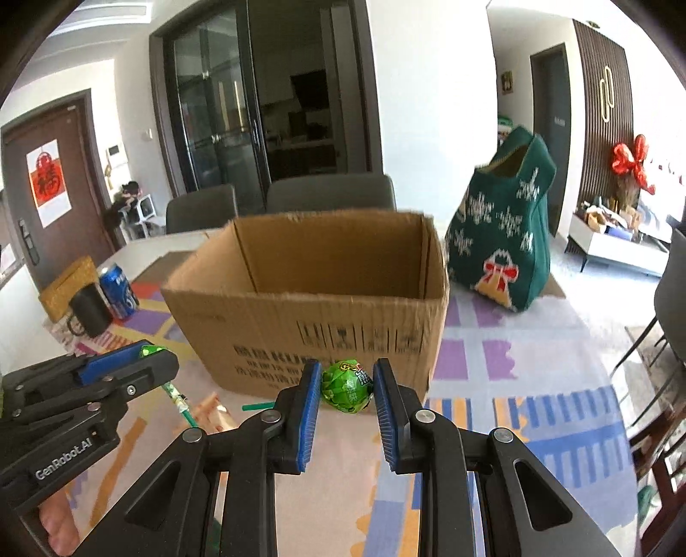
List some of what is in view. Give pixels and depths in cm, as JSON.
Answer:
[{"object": "green knitted bag", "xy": [506, 227], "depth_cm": 28.6}]

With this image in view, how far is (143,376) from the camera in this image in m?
0.104

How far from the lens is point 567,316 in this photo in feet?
0.993

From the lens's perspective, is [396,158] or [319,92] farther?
[319,92]

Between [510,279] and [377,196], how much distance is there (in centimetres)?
45.0

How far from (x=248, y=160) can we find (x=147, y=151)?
3.062 feet

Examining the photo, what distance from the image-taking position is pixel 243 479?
4.8 centimetres

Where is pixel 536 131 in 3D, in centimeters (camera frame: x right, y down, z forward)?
(229.7, -199.0, 211.7)

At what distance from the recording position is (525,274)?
0.288m

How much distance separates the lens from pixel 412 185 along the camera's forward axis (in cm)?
126.7

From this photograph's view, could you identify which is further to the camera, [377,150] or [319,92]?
[319,92]

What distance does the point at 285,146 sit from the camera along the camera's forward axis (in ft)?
10.106

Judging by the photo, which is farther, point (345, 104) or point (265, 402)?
point (345, 104)

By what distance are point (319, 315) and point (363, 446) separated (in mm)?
143

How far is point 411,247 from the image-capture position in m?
0.275

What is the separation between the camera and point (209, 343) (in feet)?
0.710

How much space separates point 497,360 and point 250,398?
0.952ft

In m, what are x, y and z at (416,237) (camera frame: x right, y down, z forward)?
(0.074, -0.061, 0.267)
